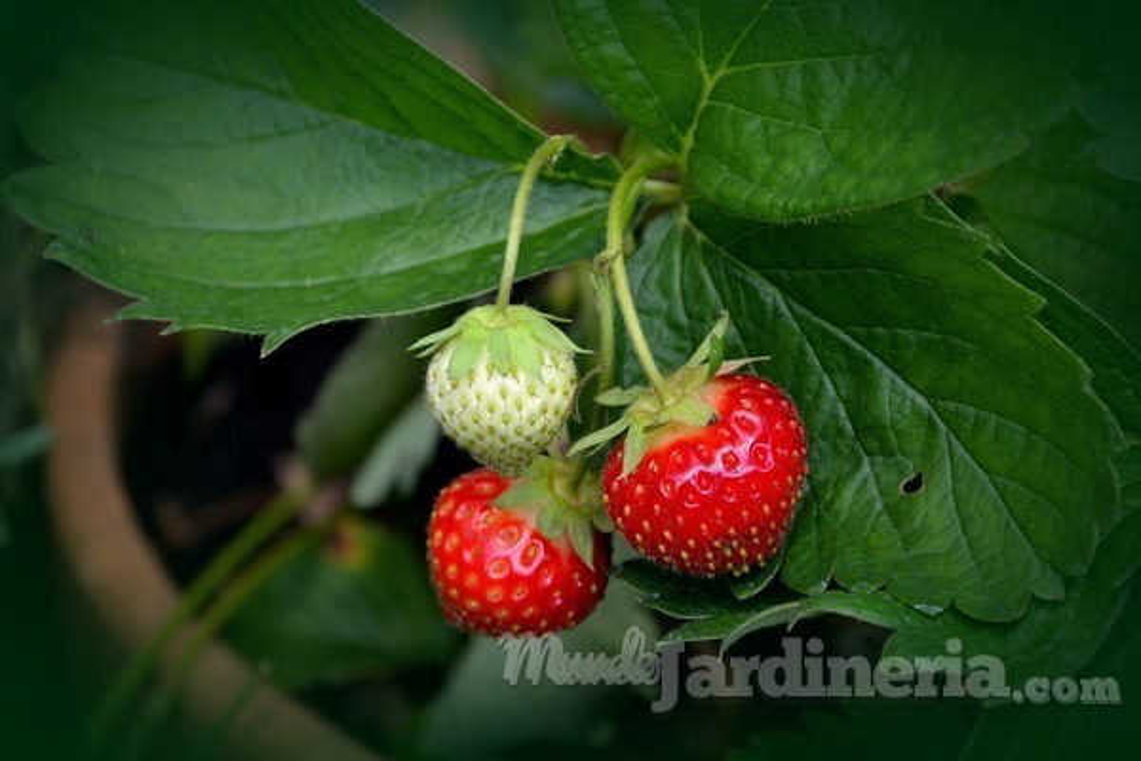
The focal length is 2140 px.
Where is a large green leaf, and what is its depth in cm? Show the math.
Position in the image: (902, 400)
Endpoints: (696, 210), (1081, 571)
Apparent size = √((1081 - 696)² + (571 - 210)²) = 528 px
Real size ≈ 7.2 cm
Distance = focal length × real size / apparent size = 2140 × 7.2 / 528 = 29.2 cm
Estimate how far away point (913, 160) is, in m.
0.278
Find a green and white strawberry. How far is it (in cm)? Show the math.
Position in the image: (501, 383)
Endpoints: (482, 307), (522, 470)
Apparent size = √((522 - 482)² + (470 - 307)²) = 168 px
Real size ≈ 2.3 cm
Distance = focal length × real size / apparent size = 2140 × 2.3 / 168 = 29.3 cm
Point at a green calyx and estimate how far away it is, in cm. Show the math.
Position in the image: (664, 402)
Endpoints: (569, 455), (759, 358)
Apparent size = √((759 - 569)² + (455 - 358)²) = 213 px
Real size ≈ 2.9 cm
Distance = focal length × real size / apparent size = 2140 × 2.9 / 213 = 29.1 cm
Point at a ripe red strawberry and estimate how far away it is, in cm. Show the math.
Position in the image: (714, 480)
Endpoints: (636, 548), (795, 408)
Apparent size = √((795 - 636)² + (548 - 408)²) = 212 px
Real size ≈ 2.9 cm
Distance = focal length × real size / apparent size = 2140 × 2.9 / 212 = 29.3 cm
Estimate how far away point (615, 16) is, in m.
0.304
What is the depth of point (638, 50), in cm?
30.6
